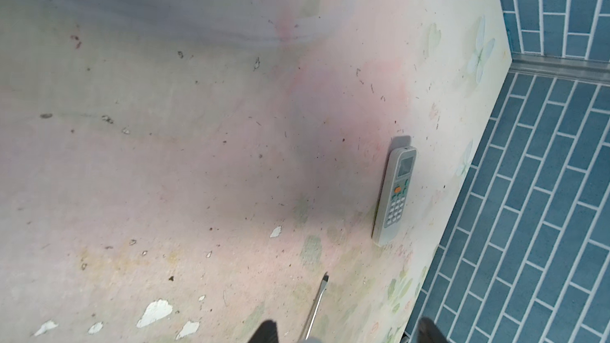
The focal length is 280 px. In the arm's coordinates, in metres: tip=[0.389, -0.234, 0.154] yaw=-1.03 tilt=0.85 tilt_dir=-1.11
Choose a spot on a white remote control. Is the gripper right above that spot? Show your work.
White remote control: at (403, 155)
Spot straight below the gripper: (170, 179)
Gap right in the picture ≈ 0.252 m
Gap up in the picture ≈ -0.073 m (as if seen from straight overhead; perspective puts the point's pixel above the landing spot)
Picture right, in the arm's axes = (cos(yaw), sin(yaw)) = (cos(-1.03), sin(-1.03)) = (0.515, -0.857)
Picture up, in the arm's axes = (-sin(yaw), cos(yaw)) = (0.857, 0.515)
Move = gap right × picture right + gap up × picture up = 0.252 × (0.515, -0.857) + (-0.073) × (0.857, 0.515) = (0.067, -0.254) m
Target = tip + move = (0.389, -0.234) + (0.067, -0.254) = (0.456, -0.488) m
Distance to move = √(0.067² + (-0.254)²) = 0.263 m
Lined up (within 0.02 m)? 0.263 ≥ 0.02, so no
